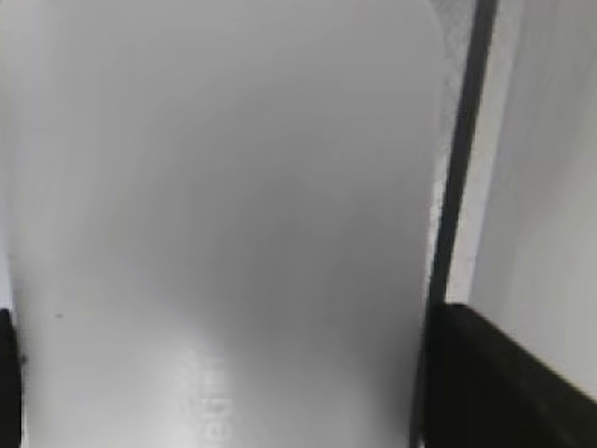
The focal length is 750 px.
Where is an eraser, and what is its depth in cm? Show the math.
Pixel: (217, 246)
Edge pixels: (11, 268), (427, 268)
Span in pixels = 427 − 11 = 416 px
Real span ≈ 6.1 cm
Distance = focal length × real span ÷ span in pixels = 750 × 6.1 ÷ 416 = 11.0 cm
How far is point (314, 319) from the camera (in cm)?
11.0
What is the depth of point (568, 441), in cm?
8.0
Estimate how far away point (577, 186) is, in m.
0.15
